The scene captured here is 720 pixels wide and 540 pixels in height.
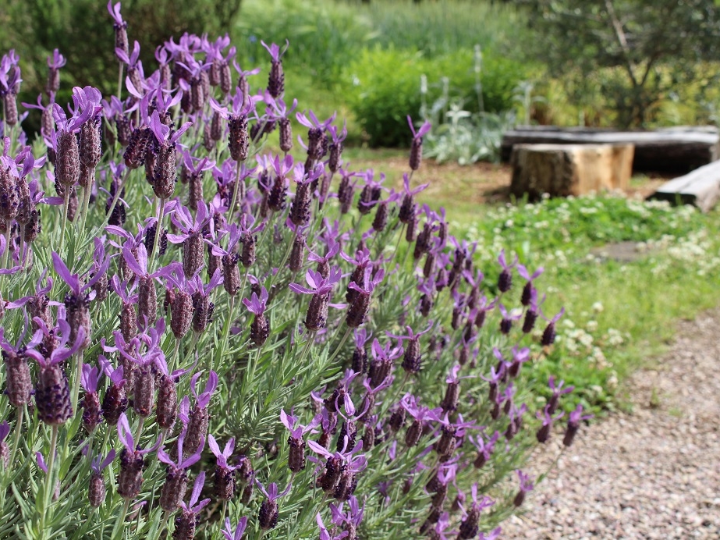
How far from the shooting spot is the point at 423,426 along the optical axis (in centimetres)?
184

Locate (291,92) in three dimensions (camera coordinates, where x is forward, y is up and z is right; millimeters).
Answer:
(9452, 2208, -854)

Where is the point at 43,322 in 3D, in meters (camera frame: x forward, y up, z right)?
(1.06, -0.07, -0.44)

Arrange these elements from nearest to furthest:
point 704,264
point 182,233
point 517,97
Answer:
point 182,233
point 704,264
point 517,97

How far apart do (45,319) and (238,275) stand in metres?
0.45

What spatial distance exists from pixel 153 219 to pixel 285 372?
0.44 m

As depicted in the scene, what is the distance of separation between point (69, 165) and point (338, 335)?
3.24 feet

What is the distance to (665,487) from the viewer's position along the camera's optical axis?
287cm

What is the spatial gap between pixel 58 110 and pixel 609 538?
2187 millimetres

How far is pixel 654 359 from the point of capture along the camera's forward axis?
389cm

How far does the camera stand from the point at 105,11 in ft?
20.4

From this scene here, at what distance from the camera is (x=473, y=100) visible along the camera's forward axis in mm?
9802

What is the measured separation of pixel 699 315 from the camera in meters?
4.40

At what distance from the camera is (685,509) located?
272 centimetres

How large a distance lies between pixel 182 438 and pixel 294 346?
45 centimetres

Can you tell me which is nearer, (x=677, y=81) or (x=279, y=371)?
(x=279, y=371)

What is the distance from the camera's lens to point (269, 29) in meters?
12.2

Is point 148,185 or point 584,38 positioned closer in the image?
point 148,185

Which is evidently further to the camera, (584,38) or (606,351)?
(584,38)

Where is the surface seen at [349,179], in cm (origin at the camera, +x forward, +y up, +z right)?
(232, 28, -3)

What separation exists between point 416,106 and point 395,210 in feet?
22.2

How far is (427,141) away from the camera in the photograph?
8.85m

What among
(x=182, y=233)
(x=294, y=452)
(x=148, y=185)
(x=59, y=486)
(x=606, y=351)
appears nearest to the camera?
(x=59, y=486)
